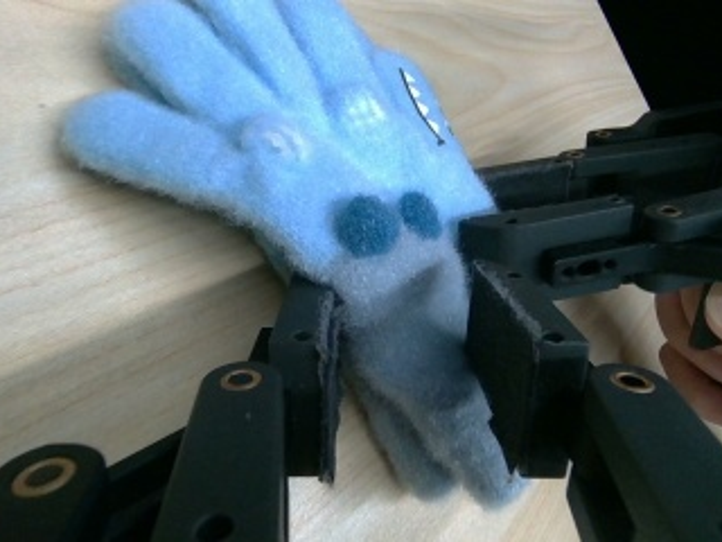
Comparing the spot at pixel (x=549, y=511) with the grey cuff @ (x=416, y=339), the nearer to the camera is the grey cuff @ (x=416, y=339).
